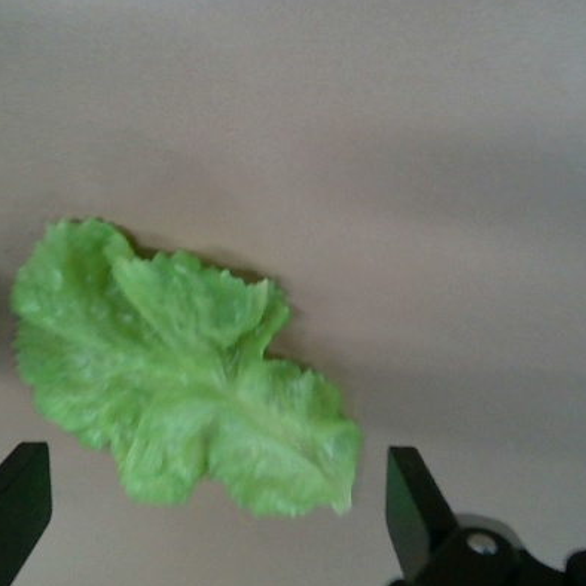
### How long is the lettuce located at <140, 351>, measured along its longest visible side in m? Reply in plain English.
Physically, the lettuce located at <140, 351> is about 0.155 meters in length.

